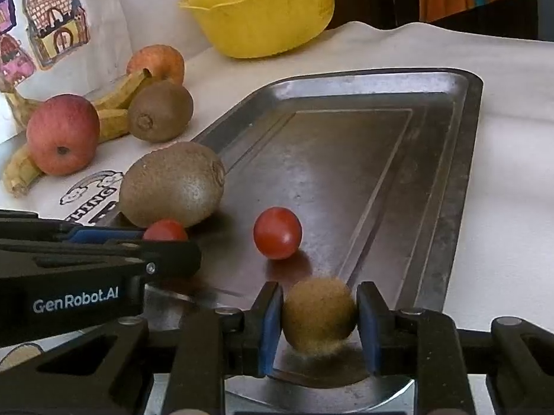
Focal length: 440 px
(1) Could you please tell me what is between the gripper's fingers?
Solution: A round, brownish fruit
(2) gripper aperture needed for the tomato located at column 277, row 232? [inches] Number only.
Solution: 1.0
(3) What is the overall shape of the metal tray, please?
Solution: Rectangular with rounded corners
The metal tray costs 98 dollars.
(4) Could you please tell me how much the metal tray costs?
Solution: The metal tray costs 98 dollars.
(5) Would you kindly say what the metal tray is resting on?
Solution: The metal tray is resting on a white cloth-like surface.
